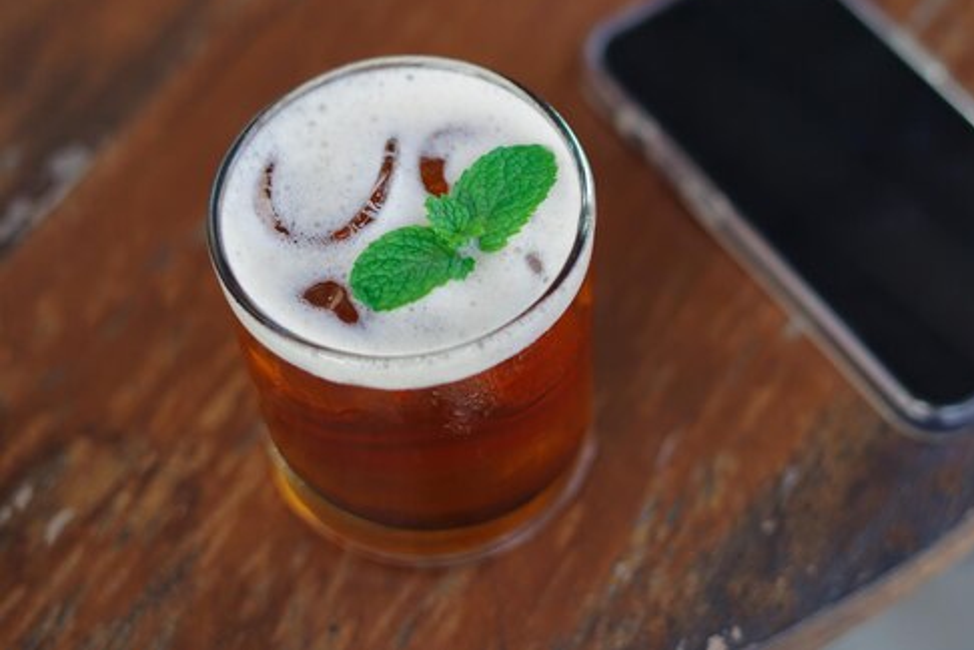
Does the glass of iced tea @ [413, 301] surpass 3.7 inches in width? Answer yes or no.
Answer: No
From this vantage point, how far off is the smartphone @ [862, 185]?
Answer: 23.9 inches
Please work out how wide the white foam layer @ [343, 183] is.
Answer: 2.9 inches
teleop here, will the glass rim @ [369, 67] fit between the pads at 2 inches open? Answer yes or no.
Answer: No
